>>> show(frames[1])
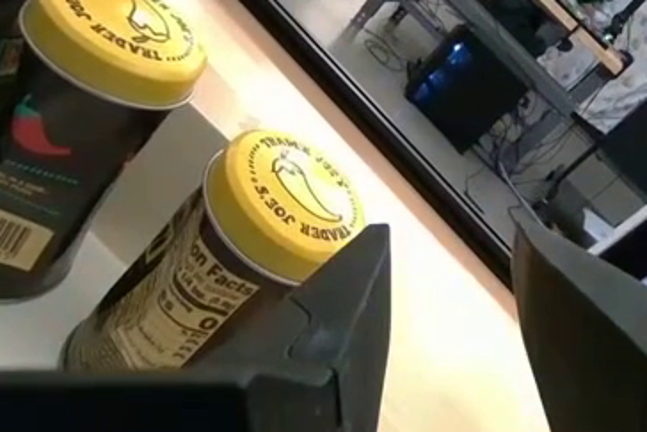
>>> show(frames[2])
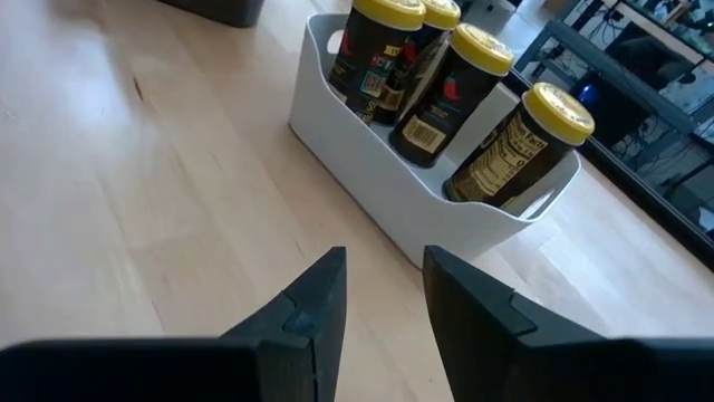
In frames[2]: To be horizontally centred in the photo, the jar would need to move left.
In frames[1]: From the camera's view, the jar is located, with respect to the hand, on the left.
